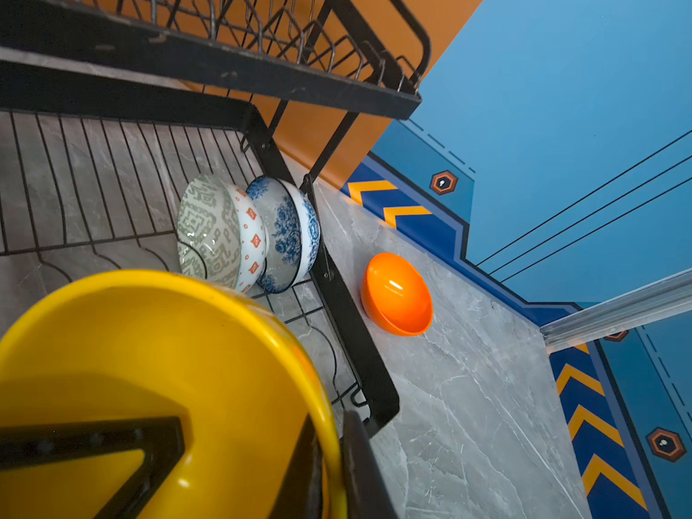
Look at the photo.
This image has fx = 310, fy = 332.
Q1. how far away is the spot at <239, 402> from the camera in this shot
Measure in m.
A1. The spot at <239, 402> has a depth from the camera of 0.117 meters.

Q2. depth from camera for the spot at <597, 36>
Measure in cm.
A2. Relative to the camera, the spot at <597, 36> sits at a depth of 36.9 centimeters.

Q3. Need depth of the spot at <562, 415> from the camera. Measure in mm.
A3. The distance between the lens and the spot at <562, 415> is 591 millimeters.

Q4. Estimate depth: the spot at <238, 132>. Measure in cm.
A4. In camera coordinates, the spot at <238, 132> has a depth of 44.9 centimeters.

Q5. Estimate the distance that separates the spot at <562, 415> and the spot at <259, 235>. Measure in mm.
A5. The Euclidean distance from the spot at <562, 415> to the spot at <259, 235> measures 647 millimeters.

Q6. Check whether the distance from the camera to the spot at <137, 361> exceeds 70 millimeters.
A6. yes

